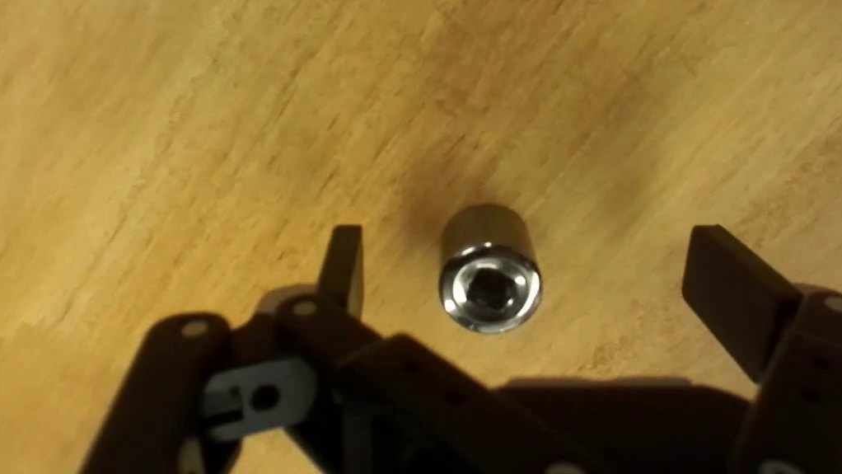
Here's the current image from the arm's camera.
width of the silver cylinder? 2.5 centimeters.
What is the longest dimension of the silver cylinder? 3.6 centimeters.
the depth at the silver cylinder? 15.7 centimeters.
